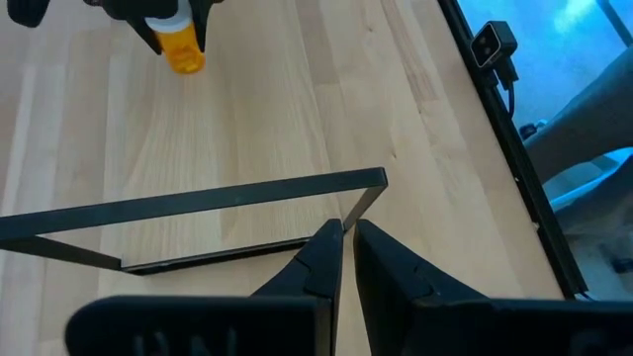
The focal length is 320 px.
**Question:** Which way should the end effector shift to line up with the orange bottle, left or right? Reply in plain English.
**Answer:** I'd say left.

**Question:** Estimate how much forward motion is left before the fingertips come level with the orange bottle. Use cm. A rough figure will do. Reply in plain English.
**Answer:** Around 22 centimetres forward.

